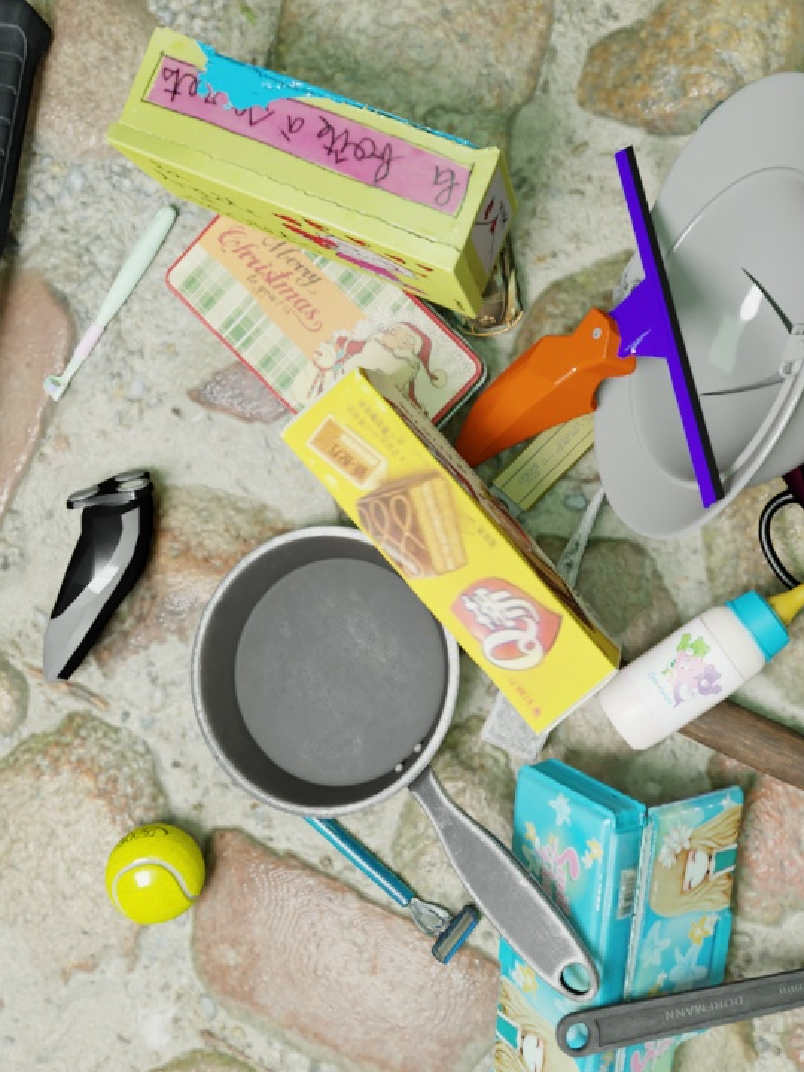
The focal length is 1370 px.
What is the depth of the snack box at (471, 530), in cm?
81.6
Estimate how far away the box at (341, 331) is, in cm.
90.1
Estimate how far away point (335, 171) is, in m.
0.774
